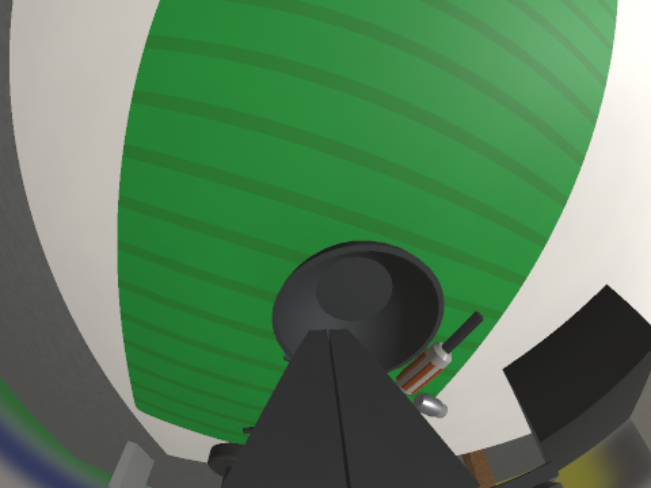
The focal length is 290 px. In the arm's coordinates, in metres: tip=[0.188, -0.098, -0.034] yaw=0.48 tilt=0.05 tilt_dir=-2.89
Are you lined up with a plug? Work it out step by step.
Plug: pixel (430, 405)
Going straight down, the gripper lands at: (325, 277)
Error right in the picture ≈ 0.086 m
Error up in the picture ≈ -0.118 m
Picture right, in the arm's axes = (cos(yaw), sin(yaw)) = (cos(0.48), sin(0.48)) = (0.887, 0.462)
Picture up, in the arm's axes = (-sin(yaw), cos(yaw)) = (-0.462, 0.887)
Move = error right · picture right + error up · picture up = 0.086 · (0.887, 0.462) + (-0.118) · (-0.462, 0.887) = (0.131, -0.065) m
Target = tip + move = (0.188, -0.098) + (0.131, -0.065) = (0.319, -0.163) m
Length of the move = √(0.131² + (-0.065)²) = 0.146 m
Lined up (within 0.02 m)? 0.146 ≥ 0.02, so no
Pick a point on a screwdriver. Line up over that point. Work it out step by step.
Screwdriver: pixel (434, 358)
Going straight down, the gripper lands at: (325, 277)
Error right in the picture ≈ 0.072 m
Error up in the picture ≈ -0.058 m
Picture right, in the arm's axes = (cos(yaw), sin(yaw)) = (cos(0.48), sin(0.48)) = (0.887, 0.462)
Picture up, in the arm's axes = (-sin(yaw), cos(yaw)) = (-0.462, 0.887)
Move = error right · picture right + error up · picture up = 0.072 · (0.887, 0.462) + (-0.058) · (-0.462, 0.887) = (0.091, -0.018) m
Target = tip + move = (0.188, -0.098) + (0.091, -0.018) = (0.279, -0.116) m
Length of the move = √(0.091² + (-0.018)²) = 0.093 m
Lined up before the move (within 0.02 m)? 0.093 ≥ 0.02, so no
